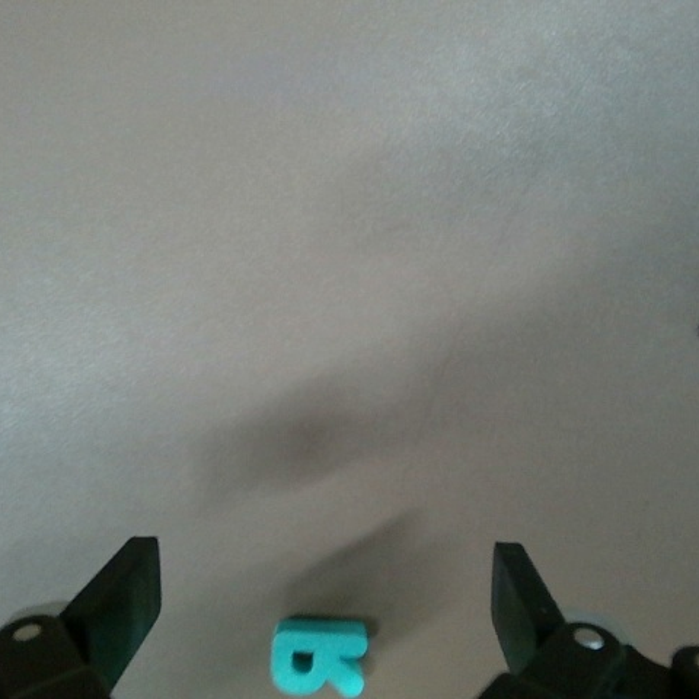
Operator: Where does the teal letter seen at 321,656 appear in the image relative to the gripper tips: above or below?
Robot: below
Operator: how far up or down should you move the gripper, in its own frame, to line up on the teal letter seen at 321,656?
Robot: 4.9cm down
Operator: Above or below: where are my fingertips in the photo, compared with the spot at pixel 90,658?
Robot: above
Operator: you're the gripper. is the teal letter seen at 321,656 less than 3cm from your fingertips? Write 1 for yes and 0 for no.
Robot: 0
